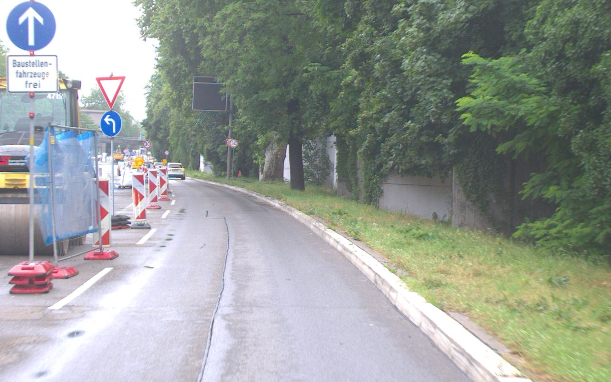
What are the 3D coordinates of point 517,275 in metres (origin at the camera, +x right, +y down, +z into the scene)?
(2.51, 0.99, 17.24)

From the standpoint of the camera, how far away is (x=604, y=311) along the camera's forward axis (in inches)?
540

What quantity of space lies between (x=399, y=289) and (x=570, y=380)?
7.57 m

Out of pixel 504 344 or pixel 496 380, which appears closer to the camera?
pixel 496 380

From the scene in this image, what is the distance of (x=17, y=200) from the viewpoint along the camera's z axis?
23.2 m

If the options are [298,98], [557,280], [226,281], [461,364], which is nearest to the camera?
[461,364]

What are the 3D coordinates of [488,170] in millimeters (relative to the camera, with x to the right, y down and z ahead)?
(4352, -492, 34651)

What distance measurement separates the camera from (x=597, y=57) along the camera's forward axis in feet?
67.5

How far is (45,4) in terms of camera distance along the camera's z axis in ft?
54.8

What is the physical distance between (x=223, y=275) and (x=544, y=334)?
854 cm

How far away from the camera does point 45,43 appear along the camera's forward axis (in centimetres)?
1672

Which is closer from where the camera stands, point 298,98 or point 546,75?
point 546,75

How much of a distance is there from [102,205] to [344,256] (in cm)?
385

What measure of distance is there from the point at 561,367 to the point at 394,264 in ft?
32.0

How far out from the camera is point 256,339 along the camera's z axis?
40.7 feet

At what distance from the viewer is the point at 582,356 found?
9.69m

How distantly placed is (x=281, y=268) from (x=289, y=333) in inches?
308

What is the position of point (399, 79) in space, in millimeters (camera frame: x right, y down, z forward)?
(2198, -2582, 33869)

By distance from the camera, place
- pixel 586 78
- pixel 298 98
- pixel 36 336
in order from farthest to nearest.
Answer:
pixel 298 98, pixel 586 78, pixel 36 336

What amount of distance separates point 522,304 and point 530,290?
1301mm

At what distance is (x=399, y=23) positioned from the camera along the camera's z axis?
33568 millimetres

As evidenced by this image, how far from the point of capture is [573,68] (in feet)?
70.7

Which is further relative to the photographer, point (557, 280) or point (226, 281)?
point (226, 281)
